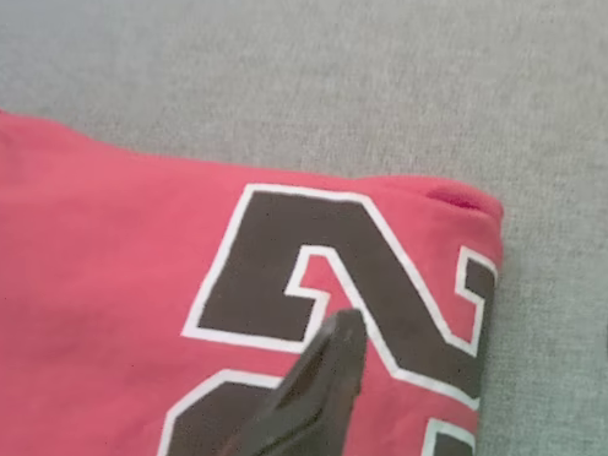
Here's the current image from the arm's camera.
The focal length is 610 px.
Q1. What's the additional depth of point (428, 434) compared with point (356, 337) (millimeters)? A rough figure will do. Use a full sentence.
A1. How much farther point (428, 434) is than point (356, 337) from the camera: 24 mm.

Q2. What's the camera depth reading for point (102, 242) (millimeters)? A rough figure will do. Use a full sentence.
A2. From the viewpoint of this photo, point (102, 242) is 162 mm away.

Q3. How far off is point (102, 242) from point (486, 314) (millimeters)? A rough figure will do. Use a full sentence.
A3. As the crow flies, point (486, 314) to point (102, 242) is 94 mm.

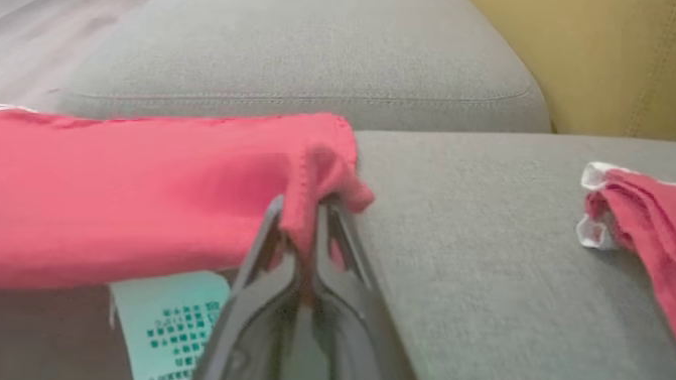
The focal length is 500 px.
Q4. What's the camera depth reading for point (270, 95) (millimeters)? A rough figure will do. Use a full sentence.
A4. From the viewpoint of this photo, point (270, 95) is 502 mm away.

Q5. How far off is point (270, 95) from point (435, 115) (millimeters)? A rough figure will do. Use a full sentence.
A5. As the crow flies, point (435, 115) to point (270, 95) is 169 mm.

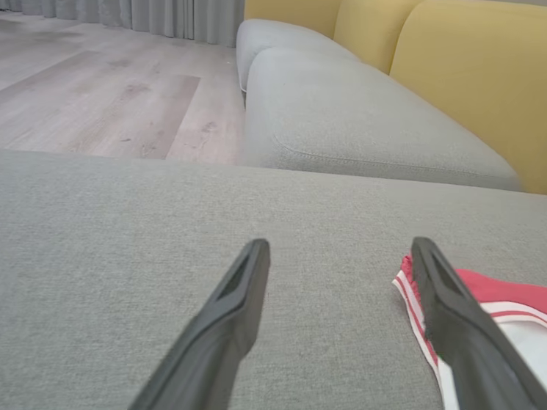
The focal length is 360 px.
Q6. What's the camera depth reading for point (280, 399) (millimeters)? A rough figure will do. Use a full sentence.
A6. From the viewpoint of this photo, point (280, 399) is 189 mm away.

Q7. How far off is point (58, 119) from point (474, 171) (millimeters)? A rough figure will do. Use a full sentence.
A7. As the crow flies, point (474, 171) to point (58, 119) is 1442 mm.

